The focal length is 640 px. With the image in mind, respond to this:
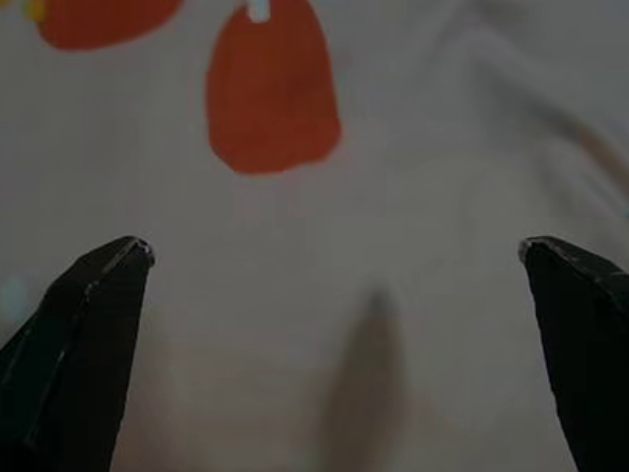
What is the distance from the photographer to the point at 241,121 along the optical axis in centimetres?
18.0

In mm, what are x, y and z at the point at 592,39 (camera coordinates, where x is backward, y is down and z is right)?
(-186, -59, 84)

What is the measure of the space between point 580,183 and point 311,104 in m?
0.08

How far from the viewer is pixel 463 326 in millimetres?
176

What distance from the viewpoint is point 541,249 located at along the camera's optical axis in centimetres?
10.4

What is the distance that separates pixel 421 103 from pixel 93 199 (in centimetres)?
10.0

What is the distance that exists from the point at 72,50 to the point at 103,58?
0.041ft

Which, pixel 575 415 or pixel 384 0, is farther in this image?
pixel 384 0

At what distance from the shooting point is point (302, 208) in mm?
175

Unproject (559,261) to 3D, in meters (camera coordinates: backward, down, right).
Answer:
(-0.098, 0.004, 0.038)

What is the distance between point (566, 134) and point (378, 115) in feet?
0.18

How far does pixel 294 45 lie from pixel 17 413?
0.14 m

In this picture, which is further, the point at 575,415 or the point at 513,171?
the point at 513,171

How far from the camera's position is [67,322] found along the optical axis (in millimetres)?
79

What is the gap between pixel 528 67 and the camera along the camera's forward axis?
0.18 metres

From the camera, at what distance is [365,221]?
6.92 inches

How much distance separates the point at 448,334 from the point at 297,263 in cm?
4.6

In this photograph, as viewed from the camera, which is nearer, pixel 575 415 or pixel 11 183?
pixel 575 415

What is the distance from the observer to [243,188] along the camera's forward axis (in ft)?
0.58

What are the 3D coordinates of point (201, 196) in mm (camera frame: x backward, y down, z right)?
(-177, -11, -33)

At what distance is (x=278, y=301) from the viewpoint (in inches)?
6.80
